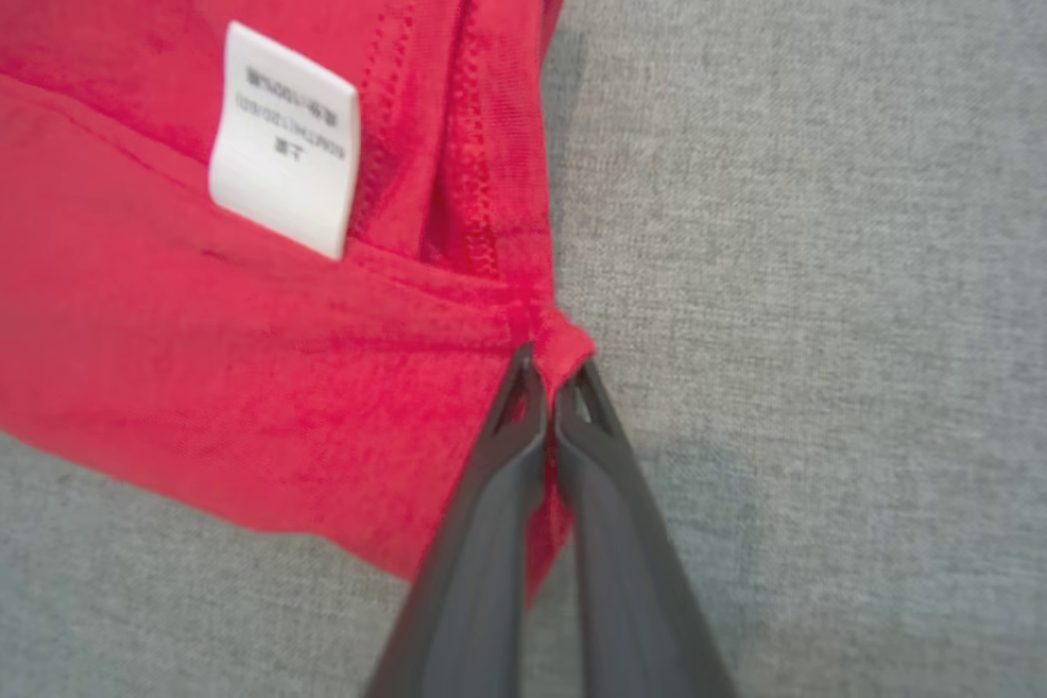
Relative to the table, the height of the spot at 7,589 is zero centimetres.
